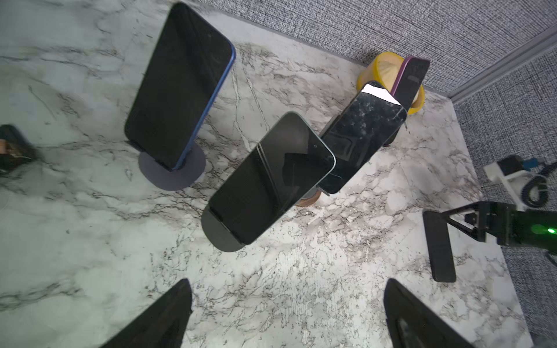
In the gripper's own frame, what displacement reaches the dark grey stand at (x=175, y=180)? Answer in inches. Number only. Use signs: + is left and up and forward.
[6.1, -1.6, 7.2]

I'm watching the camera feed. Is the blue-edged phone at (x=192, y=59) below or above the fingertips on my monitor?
Above.

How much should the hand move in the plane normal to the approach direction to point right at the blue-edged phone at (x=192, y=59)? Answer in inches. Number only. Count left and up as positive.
[3.5, 3.8]

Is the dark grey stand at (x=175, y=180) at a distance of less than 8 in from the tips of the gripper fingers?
No.

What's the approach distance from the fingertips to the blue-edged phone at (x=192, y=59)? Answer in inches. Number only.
6.0

